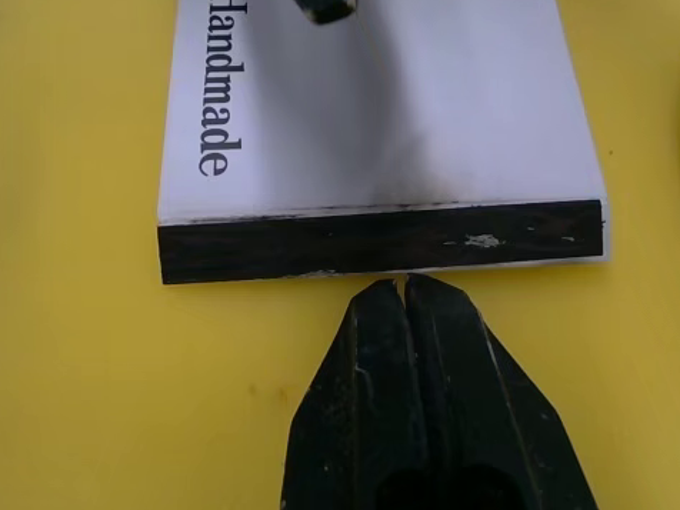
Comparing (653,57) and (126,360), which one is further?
(653,57)

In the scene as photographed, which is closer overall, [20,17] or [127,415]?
[127,415]

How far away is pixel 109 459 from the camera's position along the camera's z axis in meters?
0.09

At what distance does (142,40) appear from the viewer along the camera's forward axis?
12.2cm

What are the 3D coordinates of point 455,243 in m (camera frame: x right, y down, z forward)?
(0.022, -0.002, 0.103)

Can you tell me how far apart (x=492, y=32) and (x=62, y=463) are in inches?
4.66

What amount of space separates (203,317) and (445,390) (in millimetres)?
50

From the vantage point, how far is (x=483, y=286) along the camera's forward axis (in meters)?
0.10

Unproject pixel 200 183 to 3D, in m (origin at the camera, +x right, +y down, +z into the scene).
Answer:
(-0.026, -0.014, 0.105)

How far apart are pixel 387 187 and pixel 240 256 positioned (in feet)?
0.10

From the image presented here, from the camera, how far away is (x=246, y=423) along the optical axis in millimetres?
93

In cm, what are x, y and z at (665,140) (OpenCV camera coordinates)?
(7.0, -2.5, 11.5)

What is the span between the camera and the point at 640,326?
3.95 inches

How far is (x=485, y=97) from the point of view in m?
0.11

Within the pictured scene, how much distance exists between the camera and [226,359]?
9.7cm

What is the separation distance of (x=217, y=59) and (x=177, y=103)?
14mm

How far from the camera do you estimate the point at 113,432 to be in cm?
9.2

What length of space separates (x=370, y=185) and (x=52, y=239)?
2.39 inches

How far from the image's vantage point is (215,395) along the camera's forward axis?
0.10 metres

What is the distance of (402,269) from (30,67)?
0.304ft

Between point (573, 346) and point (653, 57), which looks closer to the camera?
point (573, 346)
